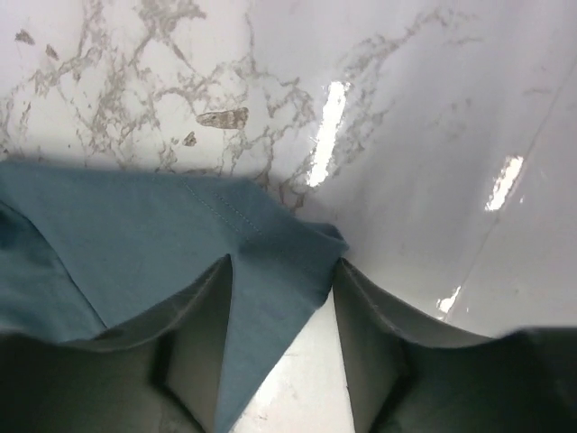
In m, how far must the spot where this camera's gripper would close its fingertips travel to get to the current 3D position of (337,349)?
0.05

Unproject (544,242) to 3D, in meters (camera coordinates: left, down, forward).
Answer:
(-0.087, 0.008, 0.117)

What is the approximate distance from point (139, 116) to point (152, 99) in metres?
0.01

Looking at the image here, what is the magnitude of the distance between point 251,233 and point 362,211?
0.05 m

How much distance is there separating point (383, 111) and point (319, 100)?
0.079ft

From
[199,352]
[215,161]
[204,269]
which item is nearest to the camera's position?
[199,352]

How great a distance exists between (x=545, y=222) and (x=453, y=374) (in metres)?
0.09

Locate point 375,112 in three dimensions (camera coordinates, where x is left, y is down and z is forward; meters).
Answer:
(-0.032, -0.037, 0.125)

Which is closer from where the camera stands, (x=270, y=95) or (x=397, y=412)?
(x=397, y=412)

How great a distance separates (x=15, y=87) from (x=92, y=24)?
75 millimetres

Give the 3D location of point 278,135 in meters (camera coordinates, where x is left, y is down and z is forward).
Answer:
(0.004, -0.033, 0.144)

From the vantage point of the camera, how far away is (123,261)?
0.20 meters

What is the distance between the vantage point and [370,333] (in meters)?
0.08

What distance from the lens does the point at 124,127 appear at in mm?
176

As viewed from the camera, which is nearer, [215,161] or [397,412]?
[397,412]

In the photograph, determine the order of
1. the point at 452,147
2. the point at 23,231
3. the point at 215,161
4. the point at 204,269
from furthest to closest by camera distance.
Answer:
the point at 23,231, the point at 204,269, the point at 215,161, the point at 452,147

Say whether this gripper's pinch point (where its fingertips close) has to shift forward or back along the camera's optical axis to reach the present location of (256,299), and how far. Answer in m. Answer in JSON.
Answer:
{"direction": "forward", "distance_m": 0.025}

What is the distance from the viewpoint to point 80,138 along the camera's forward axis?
0.19 metres

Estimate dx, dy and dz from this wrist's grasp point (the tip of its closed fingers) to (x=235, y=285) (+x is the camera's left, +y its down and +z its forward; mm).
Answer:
(24, 13, 27)

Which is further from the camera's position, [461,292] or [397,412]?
[461,292]

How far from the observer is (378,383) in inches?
3.07

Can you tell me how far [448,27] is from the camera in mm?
108

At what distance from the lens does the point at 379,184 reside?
0.13 m

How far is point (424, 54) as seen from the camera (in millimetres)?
113

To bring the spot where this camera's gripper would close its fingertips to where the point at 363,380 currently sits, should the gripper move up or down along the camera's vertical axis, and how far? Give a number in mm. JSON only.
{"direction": "down", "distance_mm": 22}

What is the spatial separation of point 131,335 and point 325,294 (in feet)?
0.32

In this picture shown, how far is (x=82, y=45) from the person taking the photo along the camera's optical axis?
16.9cm
